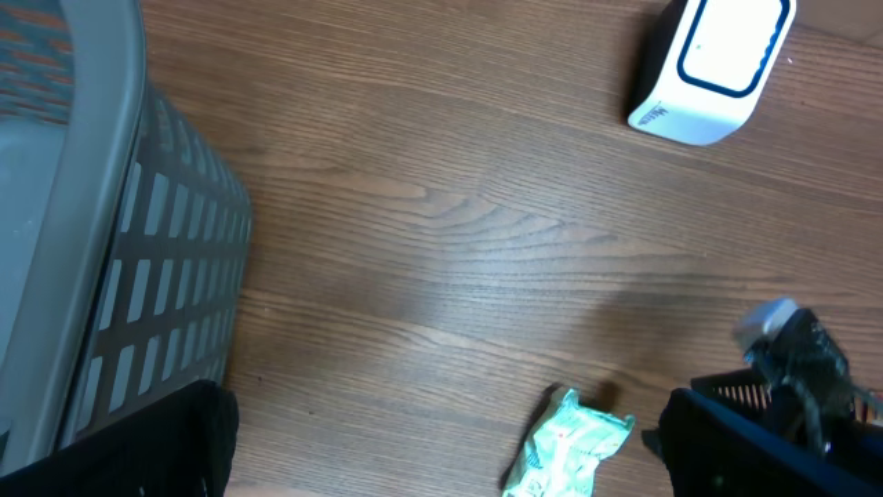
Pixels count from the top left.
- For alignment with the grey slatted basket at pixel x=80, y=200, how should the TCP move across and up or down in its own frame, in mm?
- Go 108 mm left and 27 mm up.
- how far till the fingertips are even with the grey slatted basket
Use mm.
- Approx. 55 mm.
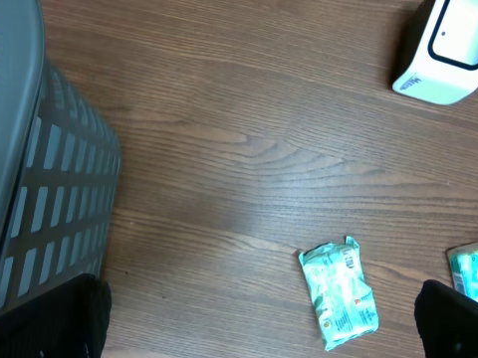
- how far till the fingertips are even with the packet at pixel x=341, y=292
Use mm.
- Approx. 216 mm.
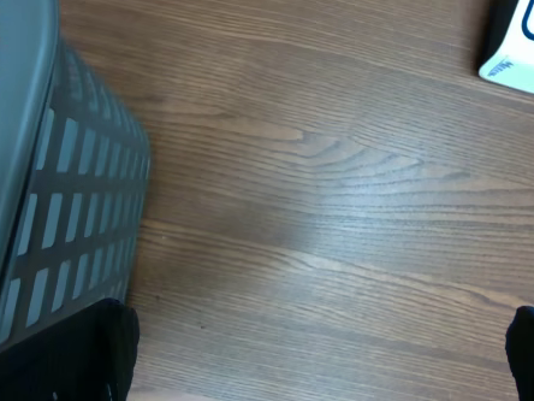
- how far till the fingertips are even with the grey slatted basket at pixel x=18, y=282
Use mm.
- Approx. 56 mm.
